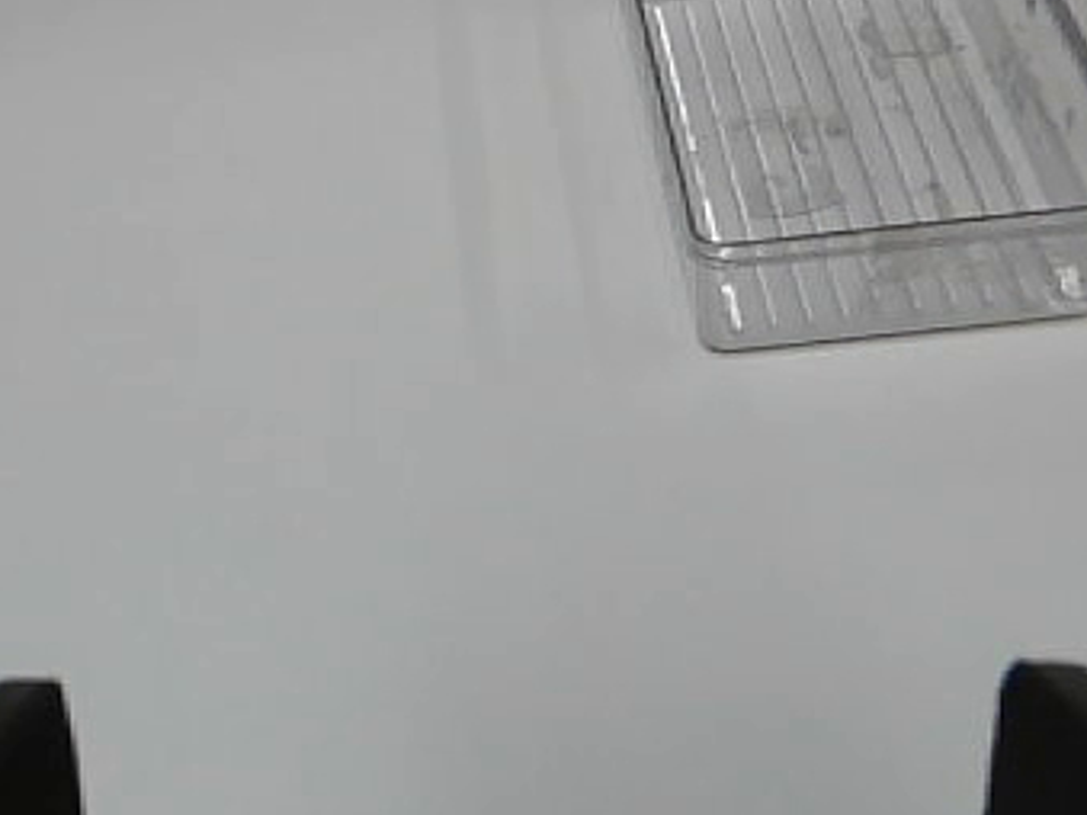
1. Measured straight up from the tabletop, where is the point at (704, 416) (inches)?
0.0 inches
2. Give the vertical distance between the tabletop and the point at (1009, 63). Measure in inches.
0.6 inches
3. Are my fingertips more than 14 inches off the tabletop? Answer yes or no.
no
